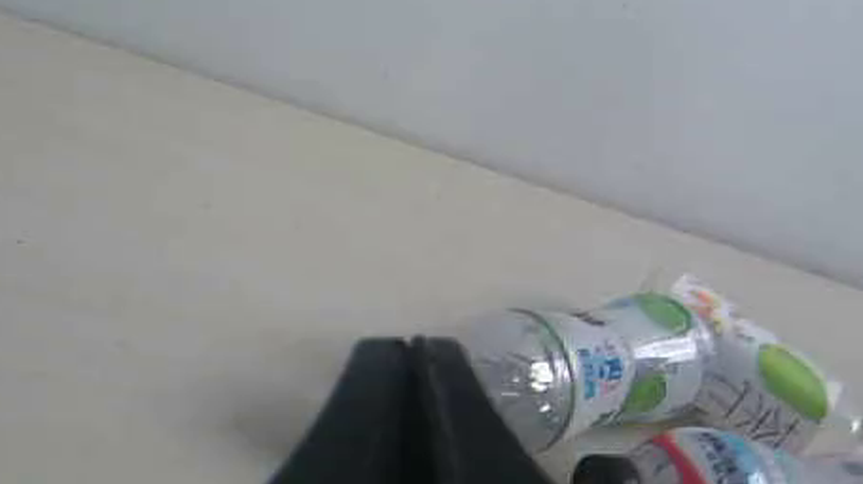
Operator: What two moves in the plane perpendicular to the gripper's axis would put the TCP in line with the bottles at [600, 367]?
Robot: To line the gripper up with the bottles at [600, 367] in its own frame, it should move 9.3 cm right and 18.5 cm down.
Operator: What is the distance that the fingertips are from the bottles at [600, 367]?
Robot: The fingertips are 35.7 cm from the bottles at [600, 367].
